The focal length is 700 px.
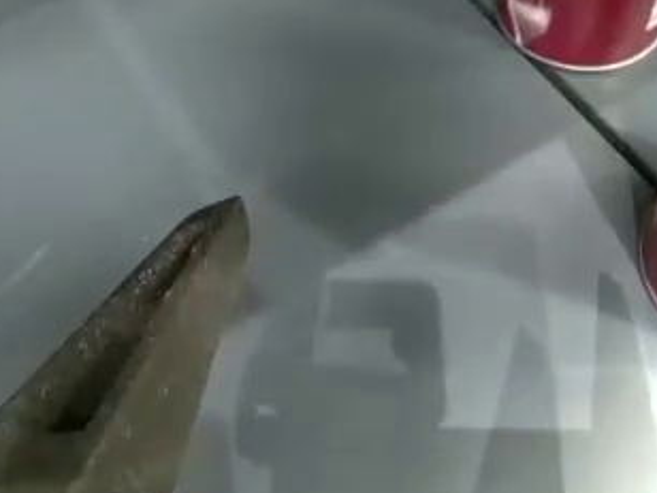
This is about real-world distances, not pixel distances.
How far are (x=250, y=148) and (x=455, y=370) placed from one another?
105mm

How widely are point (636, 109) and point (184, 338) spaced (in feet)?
0.649

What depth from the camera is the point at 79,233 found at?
24.2 cm

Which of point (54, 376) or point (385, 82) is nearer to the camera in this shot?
point (54, 376)

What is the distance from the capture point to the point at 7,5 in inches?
11.35

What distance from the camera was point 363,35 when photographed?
10.65 inches

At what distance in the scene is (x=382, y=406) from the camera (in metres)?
0.199

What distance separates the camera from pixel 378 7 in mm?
277

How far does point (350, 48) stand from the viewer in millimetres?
268

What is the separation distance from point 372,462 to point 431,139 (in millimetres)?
112

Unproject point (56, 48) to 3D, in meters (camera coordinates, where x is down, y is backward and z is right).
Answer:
(-0.073, -0.283, -0.098)

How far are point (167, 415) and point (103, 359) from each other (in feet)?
0.037

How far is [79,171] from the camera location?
10.00 inches

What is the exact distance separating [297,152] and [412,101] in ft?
0.148

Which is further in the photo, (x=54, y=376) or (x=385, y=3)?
(x=385, y=3)

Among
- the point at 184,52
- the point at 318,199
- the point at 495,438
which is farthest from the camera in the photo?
the point at 184,52

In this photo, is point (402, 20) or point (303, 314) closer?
point (303, 314)

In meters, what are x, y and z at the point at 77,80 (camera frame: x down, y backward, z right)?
(-0.060, -0.274, -0.088)

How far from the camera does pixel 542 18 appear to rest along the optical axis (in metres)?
0.236

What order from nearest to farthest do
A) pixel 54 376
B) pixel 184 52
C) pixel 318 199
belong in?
pixel 54 376 → pixel 318 199 → pixel 184 52

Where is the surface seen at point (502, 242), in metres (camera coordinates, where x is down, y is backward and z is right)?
(-0.002, -0.219, 0.056)

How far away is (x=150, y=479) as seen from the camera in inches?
3.69

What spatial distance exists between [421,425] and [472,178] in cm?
8.6
